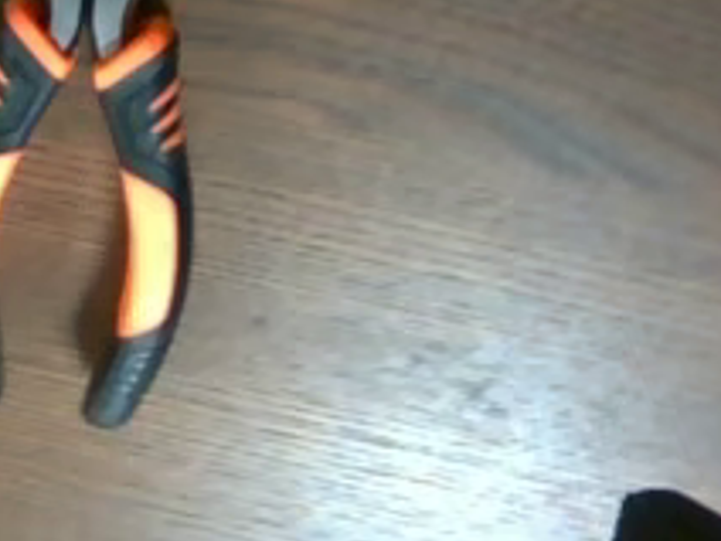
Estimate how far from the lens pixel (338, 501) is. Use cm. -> 27.7
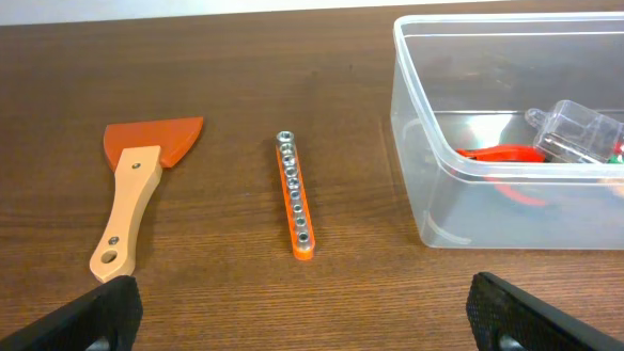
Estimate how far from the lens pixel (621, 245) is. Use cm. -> 24.8
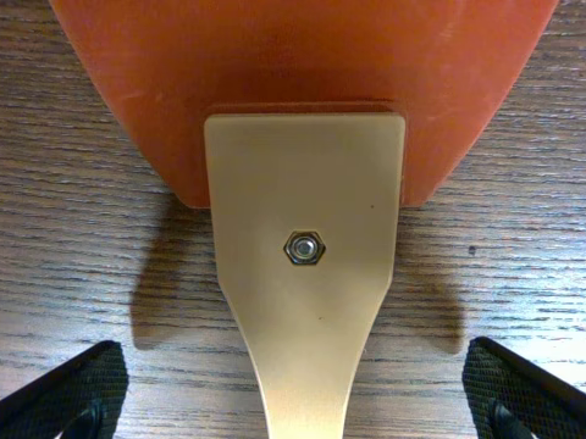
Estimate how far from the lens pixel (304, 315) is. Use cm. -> 8.0
